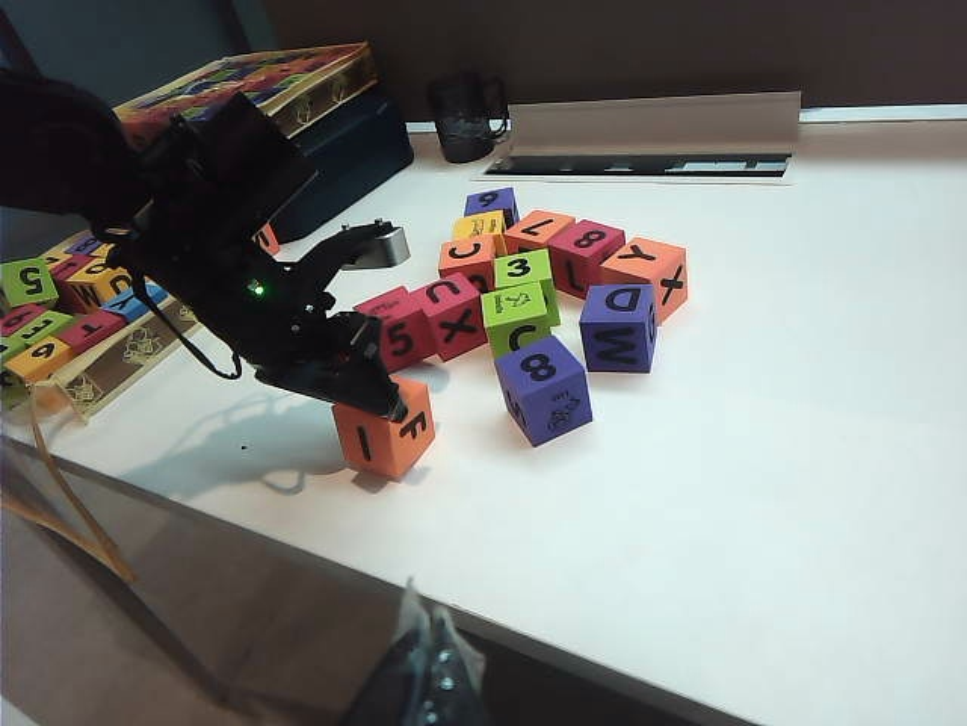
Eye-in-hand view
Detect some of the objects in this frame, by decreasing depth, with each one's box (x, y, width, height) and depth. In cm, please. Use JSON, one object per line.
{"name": "black mug", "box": [428, 71, 81, 92], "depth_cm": 91.8}
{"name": "green letter block", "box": [0, 257, 57, 50], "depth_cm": 77.7}
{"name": "green letter block", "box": [8, 312, 66, 34], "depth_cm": 72.2}
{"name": "purple letter block", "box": [464, 188, 54, 40], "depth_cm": 71.9}
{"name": "green letter block", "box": [0, 336, 26, 29], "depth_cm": 69.2}
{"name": "red letter block", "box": [548, 219, 78, 79], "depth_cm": 60.1}
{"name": "green letter block", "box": [494, 248, 67, 79], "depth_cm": 59.9}
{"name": "red letter block", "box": [411, 274, 76, 86], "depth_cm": 58.3}
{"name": "green letter block", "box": [480, 281, 70, 77], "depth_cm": 54.7}
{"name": "purple letter block", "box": [580, 284, 77, 88], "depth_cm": 51.4}
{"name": "purple letter block", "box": [496, 336, 96, 110], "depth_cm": 47.1}

